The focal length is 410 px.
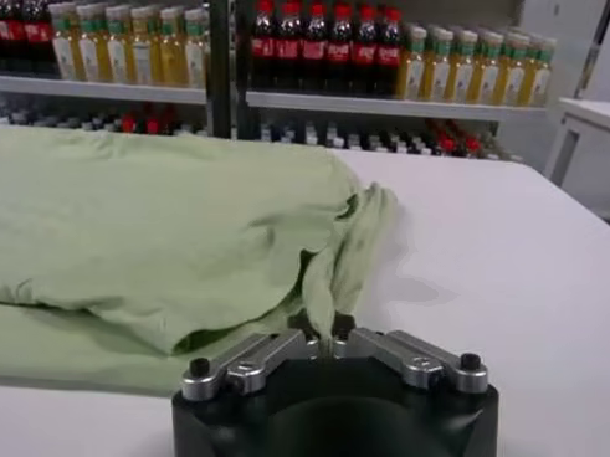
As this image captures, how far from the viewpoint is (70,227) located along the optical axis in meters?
0.327

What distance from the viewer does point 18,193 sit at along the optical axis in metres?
0.370

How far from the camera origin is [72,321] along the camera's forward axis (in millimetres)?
233

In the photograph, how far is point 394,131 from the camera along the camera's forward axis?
145.9 cm

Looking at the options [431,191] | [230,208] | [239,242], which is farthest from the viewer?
[431,191]

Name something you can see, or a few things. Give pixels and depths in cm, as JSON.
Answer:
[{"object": "cloth", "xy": [119, 235], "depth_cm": 32.2}]

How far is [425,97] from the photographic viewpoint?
1208 mm

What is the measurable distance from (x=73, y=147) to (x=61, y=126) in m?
1.014

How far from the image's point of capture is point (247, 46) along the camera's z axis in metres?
1.162

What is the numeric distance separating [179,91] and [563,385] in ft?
3.854

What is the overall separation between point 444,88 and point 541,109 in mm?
290

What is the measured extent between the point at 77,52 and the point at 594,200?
2319mm

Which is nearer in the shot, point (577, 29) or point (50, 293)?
point (50, 293)

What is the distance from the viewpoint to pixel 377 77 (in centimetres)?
120.2

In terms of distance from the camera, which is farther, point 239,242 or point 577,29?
point 577,29

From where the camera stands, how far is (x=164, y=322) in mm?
243

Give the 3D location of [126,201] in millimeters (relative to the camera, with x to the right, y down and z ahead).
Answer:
(-161, -24, 372)

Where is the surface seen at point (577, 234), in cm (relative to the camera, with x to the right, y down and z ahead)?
(24.6, 0.5, 36.5)
